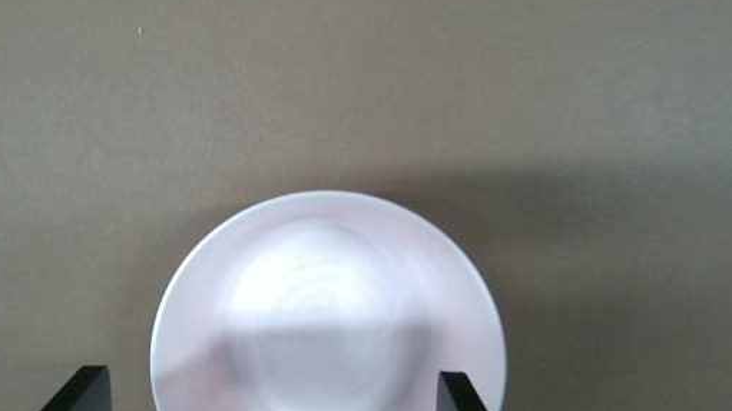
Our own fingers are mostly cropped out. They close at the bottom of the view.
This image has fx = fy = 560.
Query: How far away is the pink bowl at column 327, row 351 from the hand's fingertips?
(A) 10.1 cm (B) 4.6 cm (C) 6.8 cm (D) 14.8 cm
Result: C
